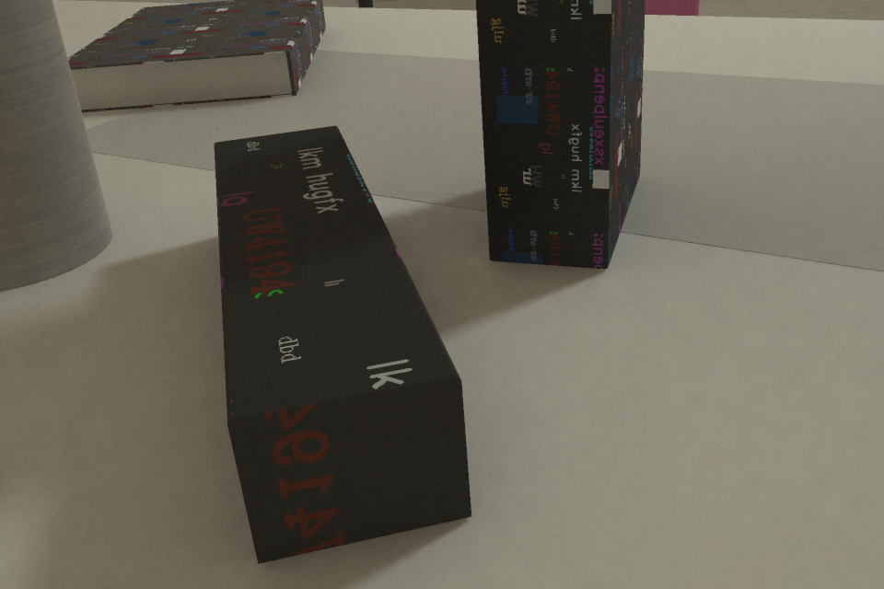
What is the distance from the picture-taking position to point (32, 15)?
0.30m

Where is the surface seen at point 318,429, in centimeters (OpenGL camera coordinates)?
(-2.4, -2.6, -17.6)

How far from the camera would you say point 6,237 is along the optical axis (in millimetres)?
309

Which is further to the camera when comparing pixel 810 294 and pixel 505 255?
pixel 505 255

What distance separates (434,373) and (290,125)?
31.7 cm

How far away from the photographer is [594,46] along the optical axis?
264mm

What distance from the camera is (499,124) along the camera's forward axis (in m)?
0.28

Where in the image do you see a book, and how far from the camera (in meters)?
[200,54], 0.518 meters

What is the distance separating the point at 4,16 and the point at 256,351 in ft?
0.56

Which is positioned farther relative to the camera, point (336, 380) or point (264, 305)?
point (264, 305)

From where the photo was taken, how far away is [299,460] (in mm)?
178

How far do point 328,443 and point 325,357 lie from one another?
2.0 centimetres

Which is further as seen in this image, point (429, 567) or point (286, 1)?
point (286, 1)

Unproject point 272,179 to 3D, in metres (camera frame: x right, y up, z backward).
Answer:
(-0.054, 0.037, -0.291)

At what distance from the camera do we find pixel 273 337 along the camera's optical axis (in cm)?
19.8

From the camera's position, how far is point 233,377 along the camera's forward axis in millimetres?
185

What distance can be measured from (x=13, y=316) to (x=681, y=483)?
0.22 m

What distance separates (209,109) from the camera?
1.670 ft
